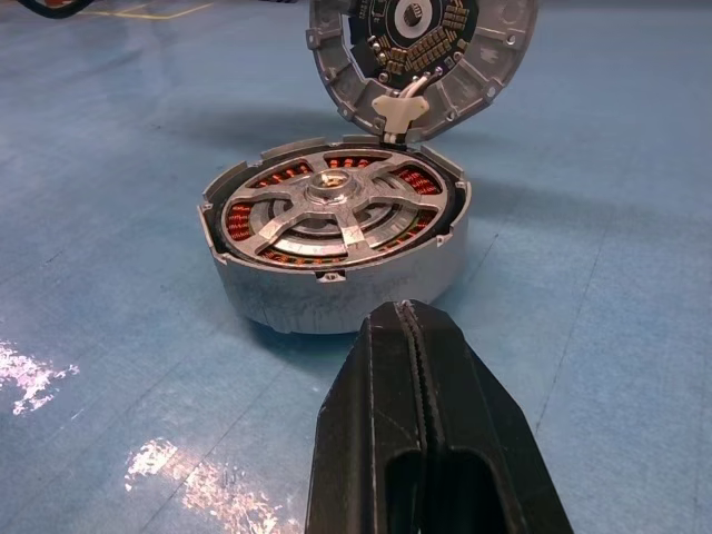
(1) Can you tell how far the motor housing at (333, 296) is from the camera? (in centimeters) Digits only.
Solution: 13.5
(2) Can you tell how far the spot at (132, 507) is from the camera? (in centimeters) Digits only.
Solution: 11.8
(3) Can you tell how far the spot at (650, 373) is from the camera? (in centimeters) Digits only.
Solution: 13.6
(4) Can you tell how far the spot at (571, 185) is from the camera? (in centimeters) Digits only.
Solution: 22.1
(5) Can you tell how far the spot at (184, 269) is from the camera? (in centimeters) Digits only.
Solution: 19.3
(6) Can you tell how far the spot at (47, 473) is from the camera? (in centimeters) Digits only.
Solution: 12.8
